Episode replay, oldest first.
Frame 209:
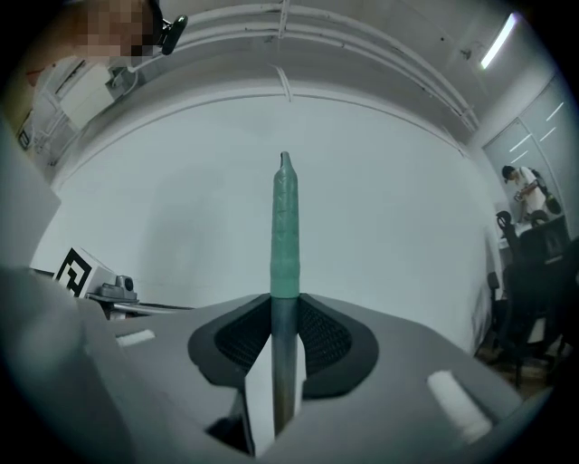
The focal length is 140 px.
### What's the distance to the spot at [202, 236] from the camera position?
14.6in

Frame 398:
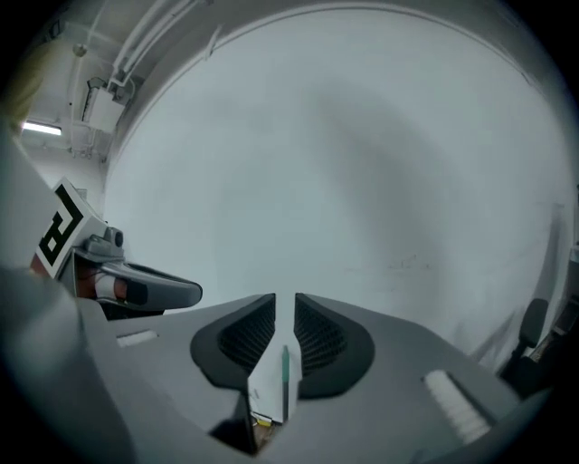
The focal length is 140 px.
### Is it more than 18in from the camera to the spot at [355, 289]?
No

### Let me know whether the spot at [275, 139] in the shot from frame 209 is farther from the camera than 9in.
Yes

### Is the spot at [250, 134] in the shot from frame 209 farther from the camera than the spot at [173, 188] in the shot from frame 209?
Yes

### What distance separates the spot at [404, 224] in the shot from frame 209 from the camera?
18.1in

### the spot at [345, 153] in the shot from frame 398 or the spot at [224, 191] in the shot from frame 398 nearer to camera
The spot at [345, 153] in the shot from frame 398

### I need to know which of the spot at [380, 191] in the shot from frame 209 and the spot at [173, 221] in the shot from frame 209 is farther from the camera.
The spot at [380, 191] in the shot from frame 209

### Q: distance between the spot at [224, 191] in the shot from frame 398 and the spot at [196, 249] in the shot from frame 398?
8.0in

